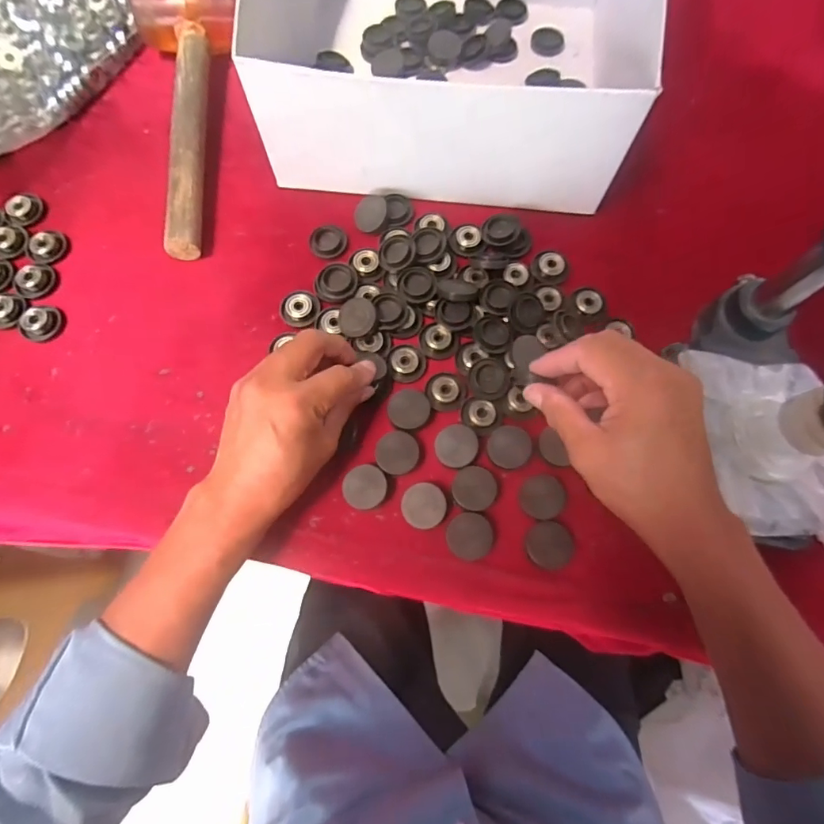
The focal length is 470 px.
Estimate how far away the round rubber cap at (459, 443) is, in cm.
35.6
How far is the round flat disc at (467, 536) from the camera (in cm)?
34.2
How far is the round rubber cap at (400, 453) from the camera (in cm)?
35.7
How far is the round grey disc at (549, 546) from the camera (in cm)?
34.3
